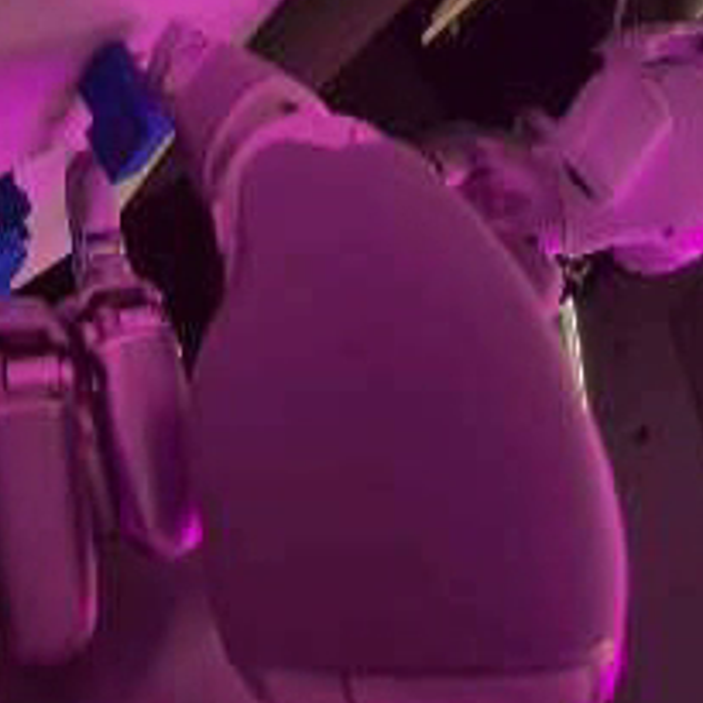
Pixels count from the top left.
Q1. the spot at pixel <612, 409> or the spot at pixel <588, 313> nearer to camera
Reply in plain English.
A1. Of the spot at pixel <612, 409> and the spot at pixel <588, 313>, the lower depth value goes to the spot at pixel <612, 409>.

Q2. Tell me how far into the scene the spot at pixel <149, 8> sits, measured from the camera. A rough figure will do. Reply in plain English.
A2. Along the camera's viewing axis, the spot at pixel <149, 8> is 0.10 meters out.

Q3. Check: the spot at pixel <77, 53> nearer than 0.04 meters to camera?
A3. no

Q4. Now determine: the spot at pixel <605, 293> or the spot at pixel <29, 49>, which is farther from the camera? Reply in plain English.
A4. Ranking the spot at pixel <605, 293> and the spot at pixel <29, 49> by depth, the farther comes out as the spot at pixel <605, 293>.

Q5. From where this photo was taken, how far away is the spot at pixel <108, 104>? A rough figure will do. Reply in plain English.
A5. The depth of the spot at pixel <108, 104> is 0.10 meters.

